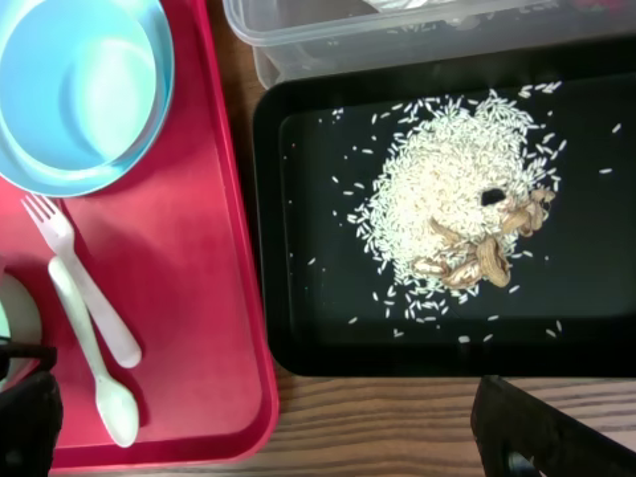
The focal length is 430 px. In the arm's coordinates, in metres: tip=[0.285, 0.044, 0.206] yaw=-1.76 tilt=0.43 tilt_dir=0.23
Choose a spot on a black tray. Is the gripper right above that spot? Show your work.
Black tray: pixel (310, 266)
Going straight down, the gripper lands at: (323, 277)
Offset right in the picture: about -0.009 m
Offset up in the picture: about 0.006 m
Picture right, in the arm's axes = (cos(yaw), sin(yaw)) = (cos(-1.76), sin(-1.76)) = (-0.188, -0.982)
Picture up, in the arm's axes = (-sin(yaw), cos(yaw)) = (0.982, -0.188)
Move = offset right * picture right + offset up * picture up = -0.009 * (-0.188, -0.982) + 0.006 * (0.982, -0.188) = (0.008, 0.008) m
Target = tip + move = (0.285, 0.044) + (0.008, 0.008) = (0.293, 0.052) m
Distance to move = sqrt(0.008^2 + 0.008^2) = 0.011 m
Lined up (within 0.02 m)? 0.011 < 0.02, so yes
